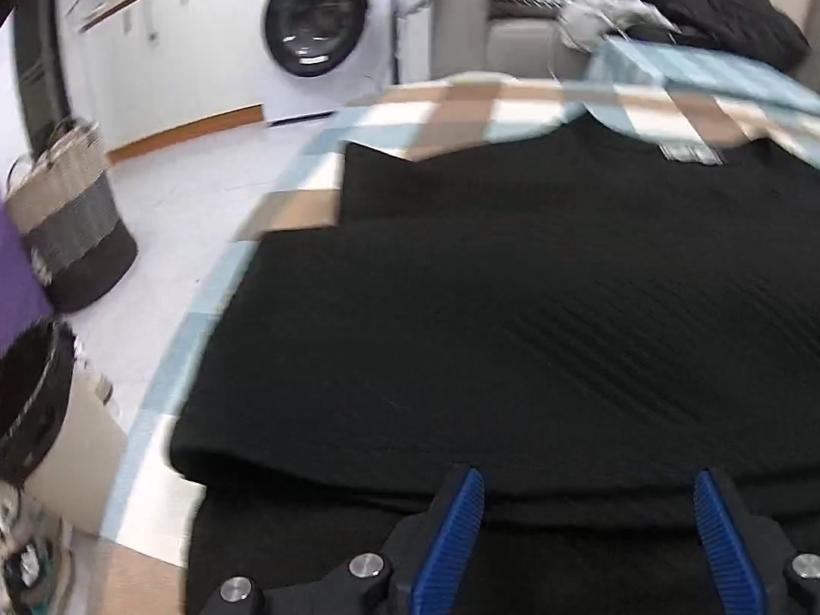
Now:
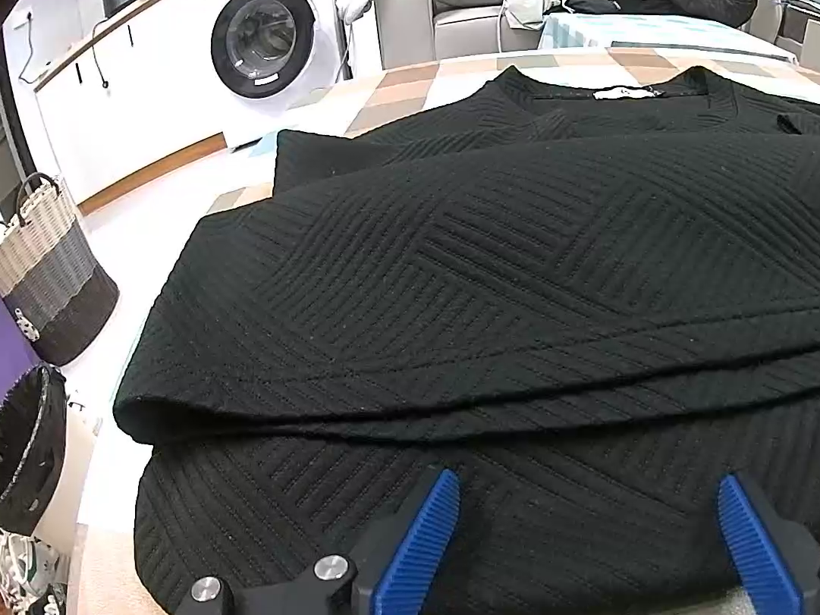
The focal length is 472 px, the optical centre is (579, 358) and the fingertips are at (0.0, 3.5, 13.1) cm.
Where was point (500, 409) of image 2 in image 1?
[584, 503]
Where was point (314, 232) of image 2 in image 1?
[385, 280]
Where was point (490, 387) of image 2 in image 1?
[572, 479]
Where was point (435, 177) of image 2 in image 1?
[508, 242]
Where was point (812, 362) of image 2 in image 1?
out of view
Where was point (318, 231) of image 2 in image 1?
[390, 281]
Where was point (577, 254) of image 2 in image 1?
[650, 349]
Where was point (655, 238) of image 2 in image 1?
[719, 336]
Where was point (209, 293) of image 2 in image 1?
[274, 329]
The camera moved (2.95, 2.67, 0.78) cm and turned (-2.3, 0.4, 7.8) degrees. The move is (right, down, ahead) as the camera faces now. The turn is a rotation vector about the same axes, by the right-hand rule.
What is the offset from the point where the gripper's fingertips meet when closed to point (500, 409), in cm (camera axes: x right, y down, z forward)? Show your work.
Same point in image 1: (584, 503)
Lens distortion: small
With the camera's turn undone = (584, 503) rotated by (2.3, -0.4, -7.8) degrees = (599, 481)
Disparity in x = 599 - 500 = 99 px
Pixels from centre = 599 - 579 = 20 px
Depth = (focal length * move right - pixels from centre * move ahead) / disparity = (472 * 2.95 - 20 * 0.78) / 99 = (1392.4 - 15.6) / 99 = 1376.8 / 99 = 13.9 cm
Right of the camera = (x - centre x) * depth / focal length = (500 - 579) * 13.9 / 472 = -2.3 cm
Down from the camera = (y - centre y) * depth / focal length = (409 - 358) * 13.9 / 472 = 1.5 cm
Offset = (right, down, depth) - fingertips = (-2.3, 1.5, 13.9) - (0.0, 3.5, 13.1) = (-2.3, -2.0, 0.8) cm
Between the fingers? maybe
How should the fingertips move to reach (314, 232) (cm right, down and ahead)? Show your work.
Same point in image 1: (385, 280)
Lens distortion: too large to triangulate
Estimated depth ~ 17.1 cm
Right of the camera ~ -11.2 cm
Down from the camera ~ -5.3 cm
Offset = (right, down, depth) - fingertips = (-11.2, -5.3, 17.1) - (0.0, 3.5, 13.1) = (-11.2, -8.8, 4.0) cm
Between the fingers? no
